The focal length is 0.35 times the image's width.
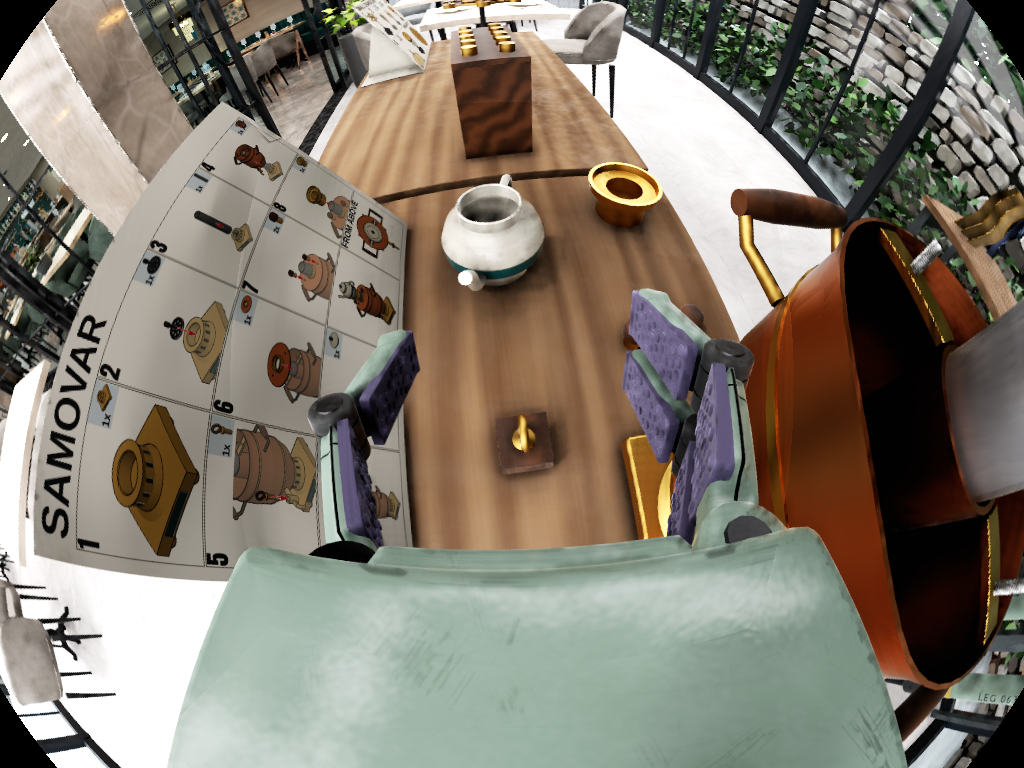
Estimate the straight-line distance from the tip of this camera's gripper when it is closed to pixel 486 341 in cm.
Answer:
24.6

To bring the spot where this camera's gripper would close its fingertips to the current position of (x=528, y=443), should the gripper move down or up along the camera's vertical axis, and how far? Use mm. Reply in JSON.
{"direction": "down", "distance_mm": 53}

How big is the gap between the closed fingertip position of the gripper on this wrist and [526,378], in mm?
224

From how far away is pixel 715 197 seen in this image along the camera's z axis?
1.50 metres

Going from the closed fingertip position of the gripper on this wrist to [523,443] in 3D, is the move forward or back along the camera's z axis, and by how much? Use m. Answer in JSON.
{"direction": "forward", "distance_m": 0.131}

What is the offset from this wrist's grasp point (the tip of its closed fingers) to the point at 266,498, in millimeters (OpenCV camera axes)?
(-170, 86, 65)

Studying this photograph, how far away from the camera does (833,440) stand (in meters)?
0.06

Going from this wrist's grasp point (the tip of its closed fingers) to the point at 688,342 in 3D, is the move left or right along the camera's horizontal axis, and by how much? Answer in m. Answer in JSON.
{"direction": "right", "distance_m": 0.044}

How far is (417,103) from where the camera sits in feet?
2.05

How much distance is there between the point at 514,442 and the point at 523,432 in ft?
0.11

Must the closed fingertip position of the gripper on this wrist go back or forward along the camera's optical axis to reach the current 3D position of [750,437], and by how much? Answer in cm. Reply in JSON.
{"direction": "back", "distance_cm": 6.8}

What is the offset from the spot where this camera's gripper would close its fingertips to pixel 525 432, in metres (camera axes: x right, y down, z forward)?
(0.006, 0.044, 0.130)

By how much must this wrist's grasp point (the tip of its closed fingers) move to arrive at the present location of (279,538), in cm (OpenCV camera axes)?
(-16.2, 11.4, 6.2)

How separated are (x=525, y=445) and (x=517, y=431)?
0.03 m

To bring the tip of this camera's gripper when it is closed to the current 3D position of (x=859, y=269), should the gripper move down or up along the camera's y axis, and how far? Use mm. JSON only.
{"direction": "up", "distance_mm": 48}

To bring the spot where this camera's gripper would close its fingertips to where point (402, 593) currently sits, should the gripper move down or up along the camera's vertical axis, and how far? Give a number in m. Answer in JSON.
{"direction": "down", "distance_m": 0.032}

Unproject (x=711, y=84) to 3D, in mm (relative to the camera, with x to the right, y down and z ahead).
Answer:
(1861, -2793, 2142)

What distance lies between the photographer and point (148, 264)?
147 mm

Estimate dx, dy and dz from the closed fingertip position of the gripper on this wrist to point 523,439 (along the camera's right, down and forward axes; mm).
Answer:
(5, 49, 129)

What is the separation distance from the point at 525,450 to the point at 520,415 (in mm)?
27
